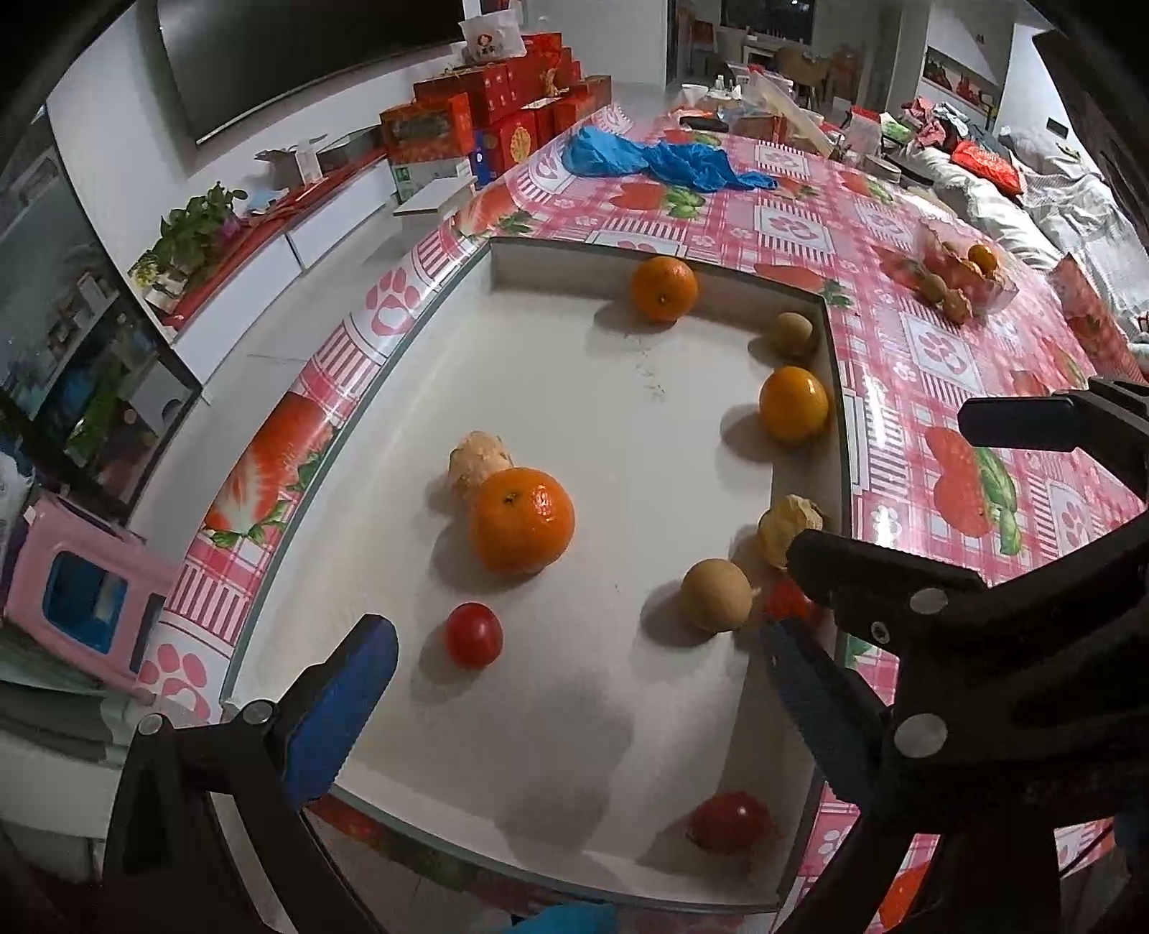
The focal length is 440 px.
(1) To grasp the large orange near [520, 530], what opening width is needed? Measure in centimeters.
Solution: Something like 3.8 cm.
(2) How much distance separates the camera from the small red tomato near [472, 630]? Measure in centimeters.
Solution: Close to 14.4 cm.
